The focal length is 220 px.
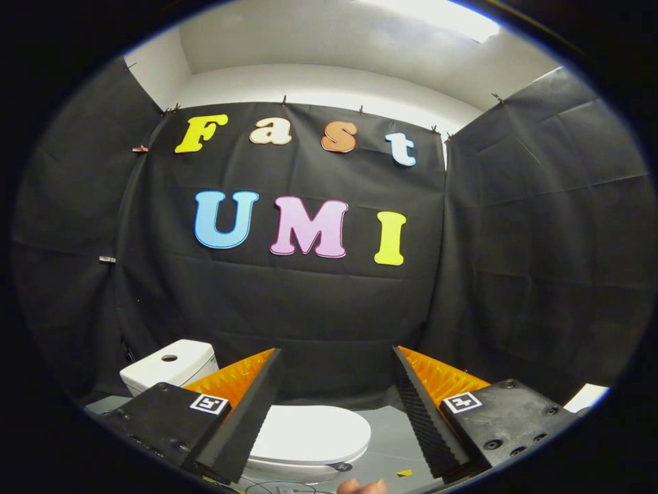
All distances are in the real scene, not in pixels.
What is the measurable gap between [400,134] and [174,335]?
6.037ft

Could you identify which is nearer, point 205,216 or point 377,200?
point 205,216

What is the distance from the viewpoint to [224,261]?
930 mm

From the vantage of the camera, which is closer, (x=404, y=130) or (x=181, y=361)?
(x=181, y=361)

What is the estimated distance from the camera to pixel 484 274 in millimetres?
836

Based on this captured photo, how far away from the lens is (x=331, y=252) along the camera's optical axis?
1.026m

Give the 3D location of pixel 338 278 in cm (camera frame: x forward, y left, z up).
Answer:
(101.4, -4.5, -16.6)

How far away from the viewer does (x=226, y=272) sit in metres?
0.924

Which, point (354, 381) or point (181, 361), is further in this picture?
point (354, 381)

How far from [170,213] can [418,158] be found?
1433mm

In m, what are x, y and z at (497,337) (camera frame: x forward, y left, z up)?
(0.662, -0.700, -0.428)

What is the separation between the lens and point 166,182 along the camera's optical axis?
3.069ft

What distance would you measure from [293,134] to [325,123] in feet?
0.708

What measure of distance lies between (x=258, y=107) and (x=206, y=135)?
1.247ft

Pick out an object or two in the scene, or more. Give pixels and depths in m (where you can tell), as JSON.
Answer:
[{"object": "round button", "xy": [169, 358], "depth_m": 0.410}, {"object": "grey floor", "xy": [389, 429]}, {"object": "toilet", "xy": [300, 446]}, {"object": "small yellow scrap", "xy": [404, 473]}]

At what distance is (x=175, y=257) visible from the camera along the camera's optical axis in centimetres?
88.7

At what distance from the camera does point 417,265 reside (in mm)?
1110

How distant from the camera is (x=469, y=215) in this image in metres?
0.985
